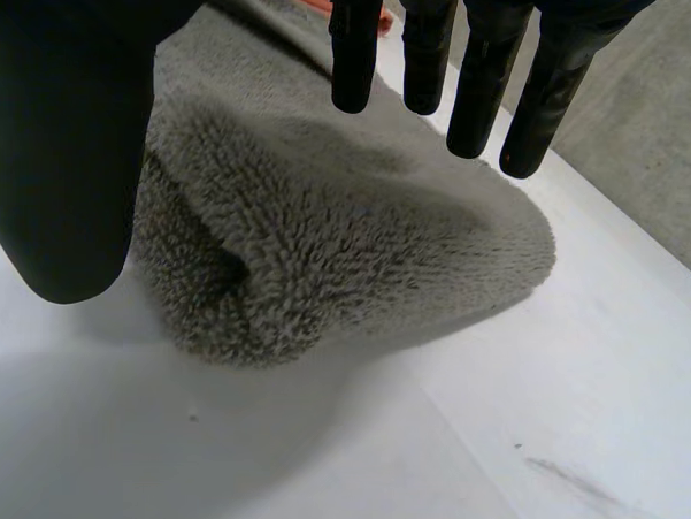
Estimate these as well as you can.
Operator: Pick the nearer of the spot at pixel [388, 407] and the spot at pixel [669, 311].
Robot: spot at pixel [388, 407]
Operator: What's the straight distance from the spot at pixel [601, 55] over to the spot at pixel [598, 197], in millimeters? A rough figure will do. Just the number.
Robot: 184
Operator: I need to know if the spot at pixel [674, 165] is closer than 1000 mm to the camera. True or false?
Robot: true
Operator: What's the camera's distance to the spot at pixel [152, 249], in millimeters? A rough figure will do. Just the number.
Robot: 124
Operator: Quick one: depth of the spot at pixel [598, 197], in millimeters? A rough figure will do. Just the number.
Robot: 560
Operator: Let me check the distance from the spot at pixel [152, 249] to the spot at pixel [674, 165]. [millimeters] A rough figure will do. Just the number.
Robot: 621
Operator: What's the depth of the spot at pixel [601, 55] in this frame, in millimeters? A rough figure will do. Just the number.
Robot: 574
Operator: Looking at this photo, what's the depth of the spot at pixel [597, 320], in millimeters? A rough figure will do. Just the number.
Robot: 275
